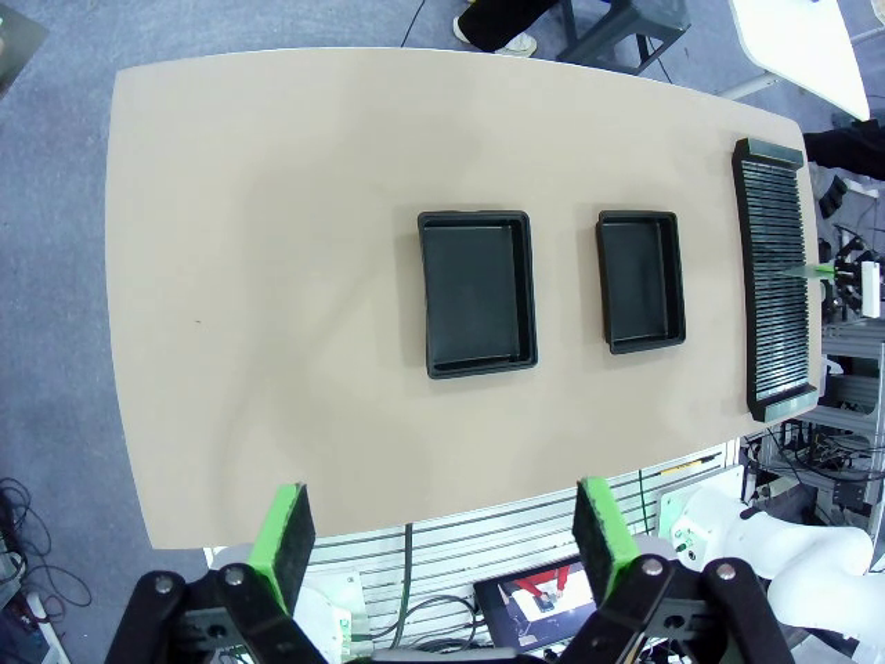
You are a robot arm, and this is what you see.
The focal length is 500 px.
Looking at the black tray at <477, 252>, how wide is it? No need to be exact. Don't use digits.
one hundred twenty-eight millimetres
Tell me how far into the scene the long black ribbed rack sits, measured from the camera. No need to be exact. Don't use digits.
seven hundred fifty-one millimetres
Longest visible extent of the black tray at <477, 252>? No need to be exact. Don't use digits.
one hundred eighty-nine millimetres
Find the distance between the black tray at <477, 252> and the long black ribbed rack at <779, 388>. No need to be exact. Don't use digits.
six hundred fourteen millimetres
